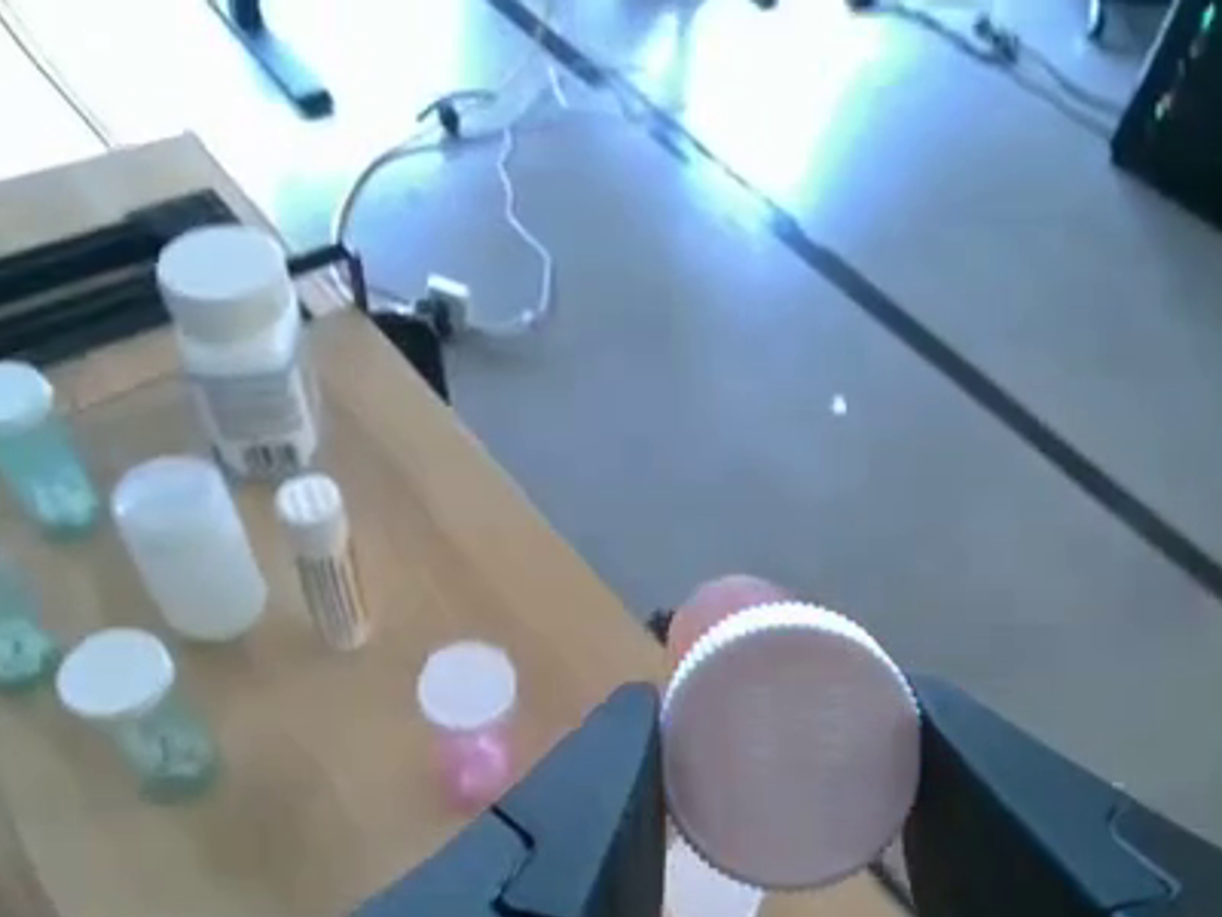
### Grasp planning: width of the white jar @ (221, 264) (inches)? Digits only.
1.5

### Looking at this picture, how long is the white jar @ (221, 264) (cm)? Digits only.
8.8

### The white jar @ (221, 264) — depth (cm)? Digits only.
32.3

